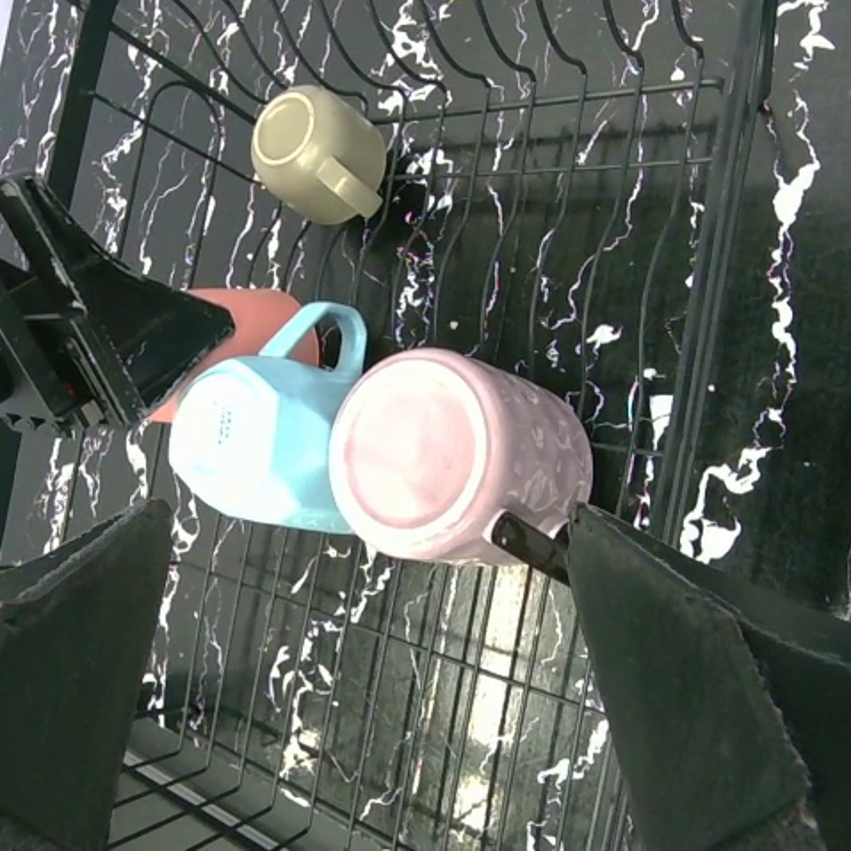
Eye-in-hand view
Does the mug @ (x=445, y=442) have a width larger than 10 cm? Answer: No
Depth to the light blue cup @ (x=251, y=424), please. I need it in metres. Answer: The light blue cup @ (x=251, y=424) sits about 0.284 m away.
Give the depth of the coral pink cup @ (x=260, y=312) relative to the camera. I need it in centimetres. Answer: I'd say 36.2 cm.
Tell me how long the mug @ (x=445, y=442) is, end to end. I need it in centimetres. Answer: Roughly 11.7 cm at its longest.
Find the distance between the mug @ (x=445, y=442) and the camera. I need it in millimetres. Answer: 260 mm or so.
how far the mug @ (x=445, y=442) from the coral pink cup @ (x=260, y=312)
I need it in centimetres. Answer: roughly 14.8 cm
